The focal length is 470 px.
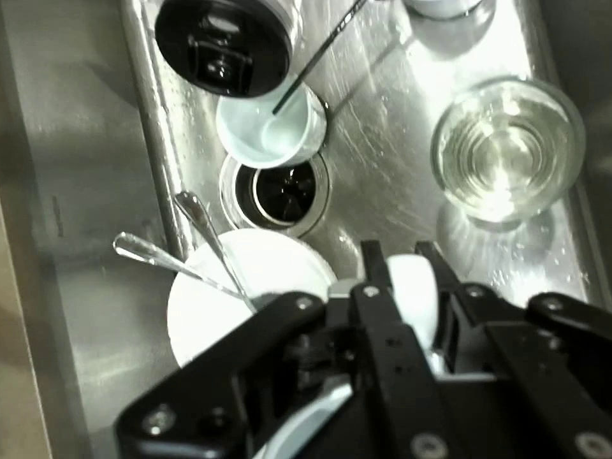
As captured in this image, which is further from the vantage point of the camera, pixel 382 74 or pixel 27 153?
pixel 382 74

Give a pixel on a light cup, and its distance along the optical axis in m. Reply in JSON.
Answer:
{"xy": [282, 123], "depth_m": 0.400}

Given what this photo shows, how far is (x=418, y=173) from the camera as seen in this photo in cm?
42.1

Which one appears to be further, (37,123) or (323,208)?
(323,208)

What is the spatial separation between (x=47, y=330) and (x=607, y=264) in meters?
0.421

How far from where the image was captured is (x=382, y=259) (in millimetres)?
152

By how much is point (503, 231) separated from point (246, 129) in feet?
0.777

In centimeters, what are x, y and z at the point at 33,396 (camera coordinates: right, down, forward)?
(-19.0, 11.7, 33.1)

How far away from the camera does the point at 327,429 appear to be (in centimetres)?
8.4

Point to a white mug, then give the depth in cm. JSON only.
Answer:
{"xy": [416, 290], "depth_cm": 13.9}

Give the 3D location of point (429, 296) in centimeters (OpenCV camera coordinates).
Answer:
(3.7, 2.0, 13.8)

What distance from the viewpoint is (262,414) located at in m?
0.101

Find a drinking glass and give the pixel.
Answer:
(507, 150)

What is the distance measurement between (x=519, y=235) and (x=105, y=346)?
358mm

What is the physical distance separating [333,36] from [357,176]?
0.126 m

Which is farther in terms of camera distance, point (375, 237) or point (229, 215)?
point (229, 215)

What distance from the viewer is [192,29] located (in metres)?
0.317

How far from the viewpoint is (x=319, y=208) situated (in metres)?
0.457

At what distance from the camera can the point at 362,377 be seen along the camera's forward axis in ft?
0.341

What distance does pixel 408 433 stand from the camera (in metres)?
0.070
